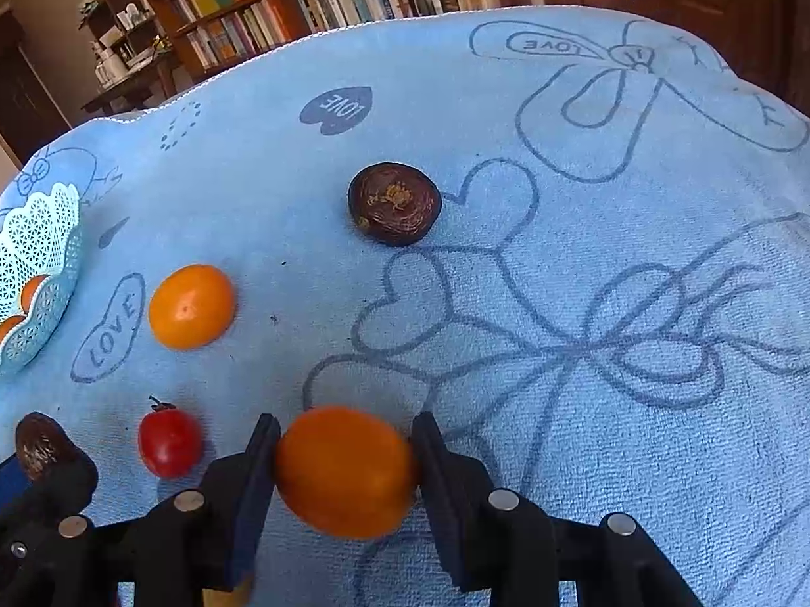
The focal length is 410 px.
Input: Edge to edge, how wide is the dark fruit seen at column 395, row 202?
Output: 0.042 m
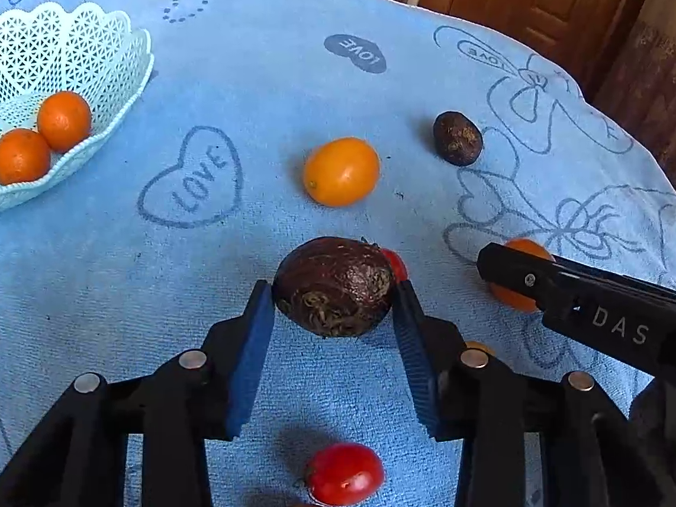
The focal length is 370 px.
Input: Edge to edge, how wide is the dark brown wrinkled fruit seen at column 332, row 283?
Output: 0.038 m
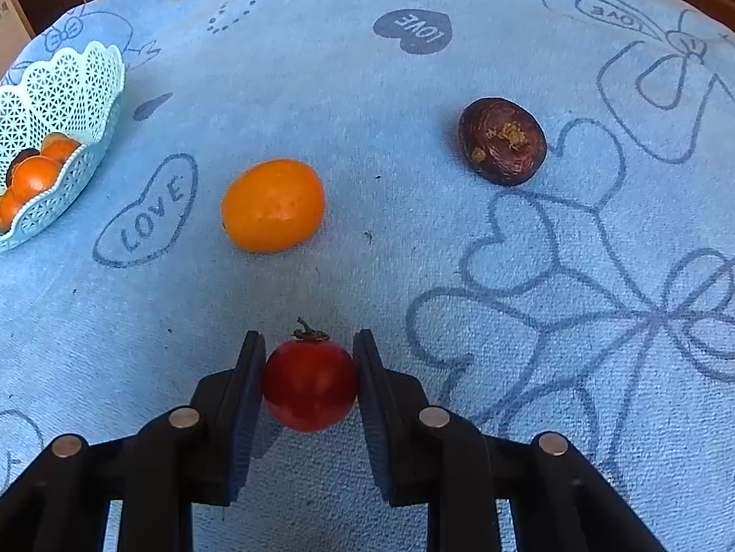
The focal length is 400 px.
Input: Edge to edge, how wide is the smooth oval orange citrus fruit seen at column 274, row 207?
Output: 0.044 m
